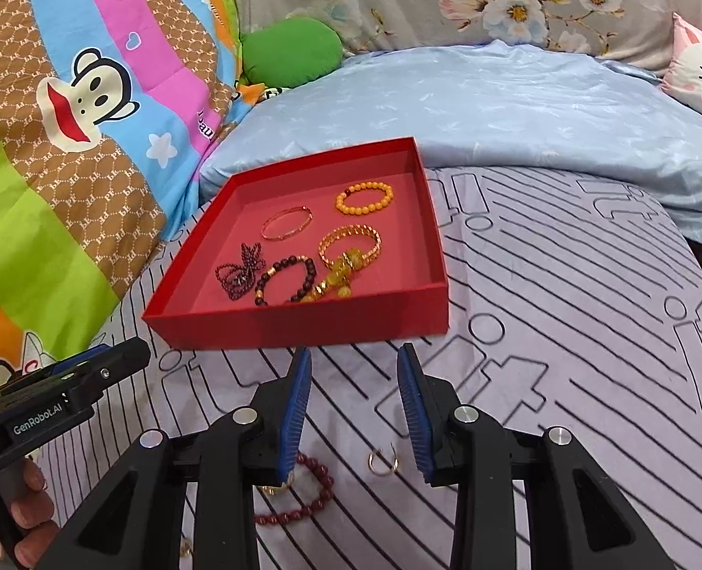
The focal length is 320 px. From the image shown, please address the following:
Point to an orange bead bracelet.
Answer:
[365,198]

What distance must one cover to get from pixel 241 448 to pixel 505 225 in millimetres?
277

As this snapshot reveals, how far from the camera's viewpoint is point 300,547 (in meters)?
0.133

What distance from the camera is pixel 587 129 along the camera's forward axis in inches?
12.50

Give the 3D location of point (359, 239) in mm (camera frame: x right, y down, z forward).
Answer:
(9, -43, 301)

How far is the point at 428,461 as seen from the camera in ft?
0.226

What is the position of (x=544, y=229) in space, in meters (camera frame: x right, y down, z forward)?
(0.178, -0.051, 0.251)

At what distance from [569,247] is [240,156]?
478 millimetres

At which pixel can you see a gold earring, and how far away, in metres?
(383, 460), 0.162 metres

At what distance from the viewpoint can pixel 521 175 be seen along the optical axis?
0.315m

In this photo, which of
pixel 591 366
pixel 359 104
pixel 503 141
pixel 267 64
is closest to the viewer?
pixel 591 366

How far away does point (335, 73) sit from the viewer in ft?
2.700

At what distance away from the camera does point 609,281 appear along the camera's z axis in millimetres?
194

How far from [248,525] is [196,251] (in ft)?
1.015

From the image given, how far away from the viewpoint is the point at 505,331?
197mm

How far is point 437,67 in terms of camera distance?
66.0 cm

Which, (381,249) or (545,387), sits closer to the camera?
(545,387)

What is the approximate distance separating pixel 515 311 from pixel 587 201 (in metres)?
0.181

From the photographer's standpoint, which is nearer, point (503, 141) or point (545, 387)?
point (545, 387)
